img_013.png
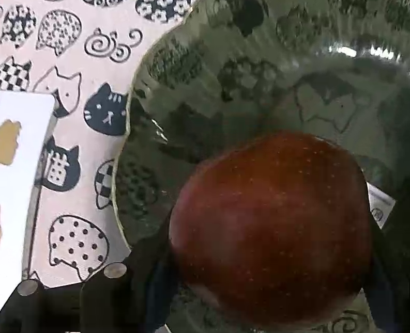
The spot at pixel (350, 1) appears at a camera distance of 0.180 metres.
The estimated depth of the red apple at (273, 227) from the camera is 0.075 metres.
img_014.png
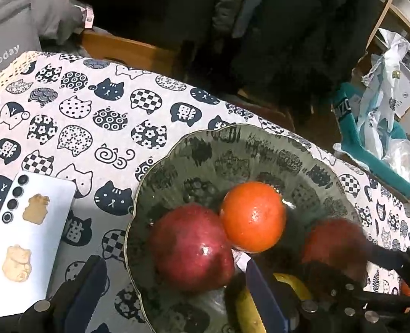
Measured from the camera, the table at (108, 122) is 0.254 metres away.
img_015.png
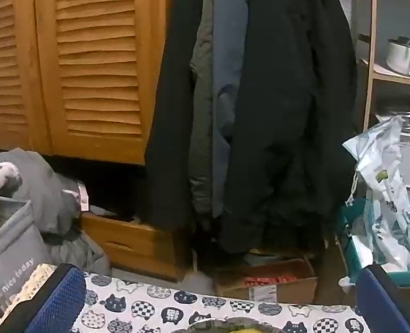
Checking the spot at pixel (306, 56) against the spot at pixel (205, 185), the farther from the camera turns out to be the spot at pixel (205, 185).
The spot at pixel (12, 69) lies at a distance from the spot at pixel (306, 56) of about 0.818 metres.
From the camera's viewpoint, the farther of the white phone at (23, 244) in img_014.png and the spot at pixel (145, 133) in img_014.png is the spot at pixel (145, 133) in img_014.png.
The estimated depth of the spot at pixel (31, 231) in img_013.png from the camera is 0.178 metres.
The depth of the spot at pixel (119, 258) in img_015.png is 1.035 metres.
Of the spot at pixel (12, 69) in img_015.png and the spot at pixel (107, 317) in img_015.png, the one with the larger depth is the spot at pixel (12, 69) in img_015.png.
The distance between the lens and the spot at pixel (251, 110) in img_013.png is 0.187 metres.
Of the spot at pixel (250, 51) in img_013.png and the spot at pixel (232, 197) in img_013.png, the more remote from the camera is the spot at pixel (250, 51) in img_013.png.
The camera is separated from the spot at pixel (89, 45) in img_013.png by 0.207 metres.
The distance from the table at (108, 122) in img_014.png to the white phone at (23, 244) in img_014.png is 0.163 metres.
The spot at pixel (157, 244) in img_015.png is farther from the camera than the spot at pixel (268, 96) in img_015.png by 0.346 metres.
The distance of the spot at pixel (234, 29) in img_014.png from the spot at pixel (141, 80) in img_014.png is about 0.275 metres.
